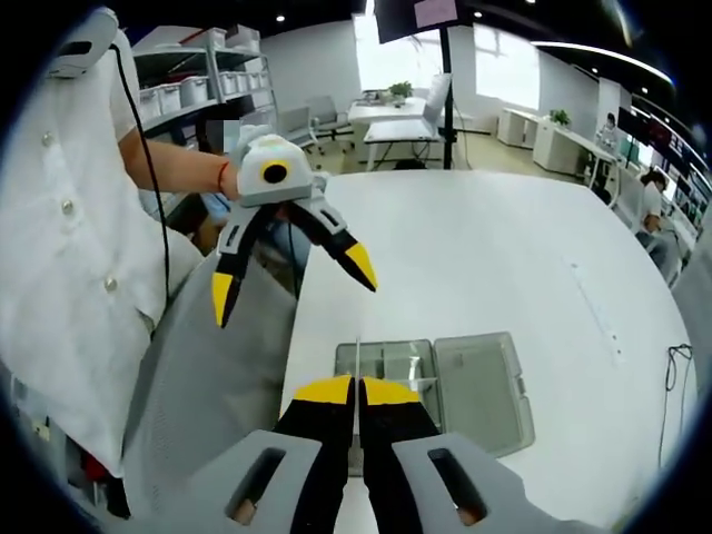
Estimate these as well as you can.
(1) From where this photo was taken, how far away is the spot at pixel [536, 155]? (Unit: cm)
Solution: 259.5 cm from the camera.
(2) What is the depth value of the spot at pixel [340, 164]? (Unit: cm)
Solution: Its depth is about 286.8 cm.
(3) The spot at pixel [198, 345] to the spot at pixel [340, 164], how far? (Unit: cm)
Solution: Around 304.0 cm.
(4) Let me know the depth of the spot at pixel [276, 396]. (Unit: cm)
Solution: The spot at pixel [276, 396] sits about 30.0 cm away.
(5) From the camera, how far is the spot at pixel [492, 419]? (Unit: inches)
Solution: About 8.0 in from the camera.
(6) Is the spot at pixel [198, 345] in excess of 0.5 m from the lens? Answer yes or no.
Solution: no
